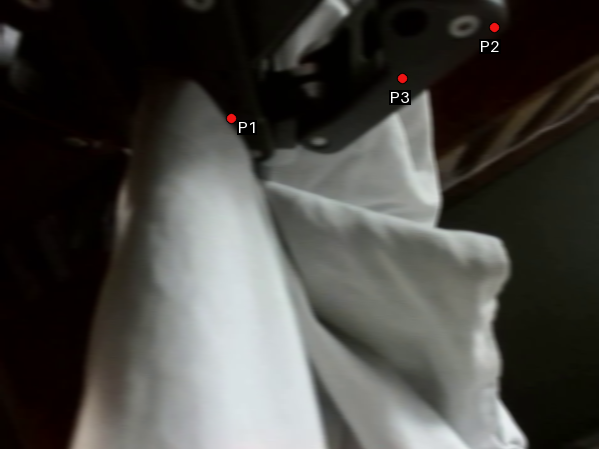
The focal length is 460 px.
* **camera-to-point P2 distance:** 80 mm
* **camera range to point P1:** 103 mm
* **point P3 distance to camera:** 95 mm
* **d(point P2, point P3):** 20 mm
